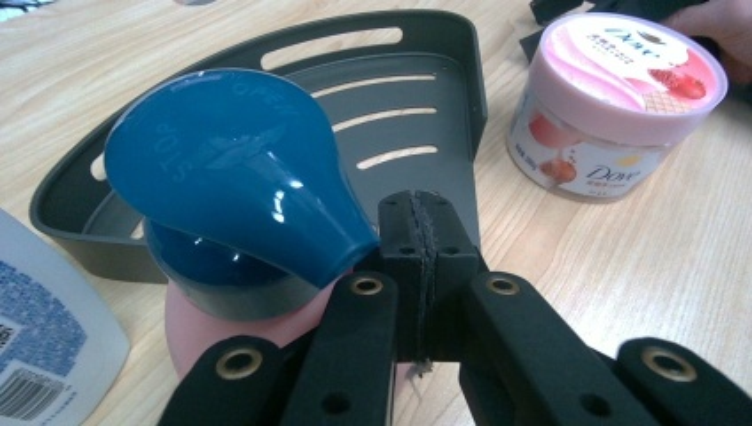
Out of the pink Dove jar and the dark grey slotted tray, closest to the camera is the pink Dove jar.
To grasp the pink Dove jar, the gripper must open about 8.4 cm.
